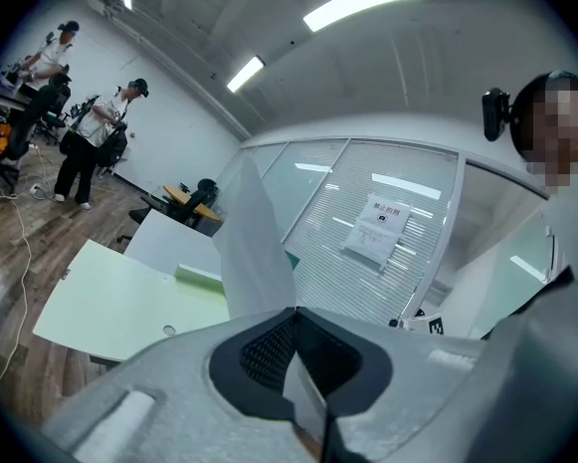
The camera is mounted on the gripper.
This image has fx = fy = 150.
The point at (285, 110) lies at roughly 3.2 m from the camera.
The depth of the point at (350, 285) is 0.9 m.
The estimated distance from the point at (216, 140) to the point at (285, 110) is 2.1 m.
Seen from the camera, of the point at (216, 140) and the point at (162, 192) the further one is the point at (216, 140).
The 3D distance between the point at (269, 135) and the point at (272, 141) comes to 0.5 m.
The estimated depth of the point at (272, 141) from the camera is 2.8 m.
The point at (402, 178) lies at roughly 1.0 m from the camera.
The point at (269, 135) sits 3.1 m from the camera.
